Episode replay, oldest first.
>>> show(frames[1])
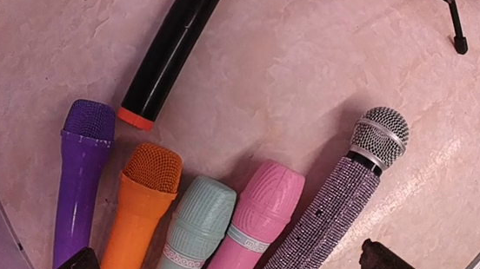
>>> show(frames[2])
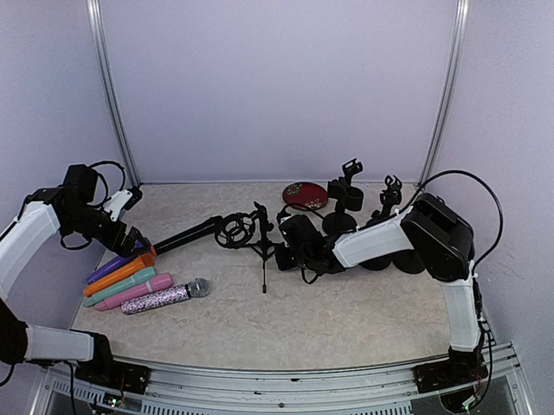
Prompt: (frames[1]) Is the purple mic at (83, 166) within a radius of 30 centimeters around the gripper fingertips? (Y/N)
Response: Y

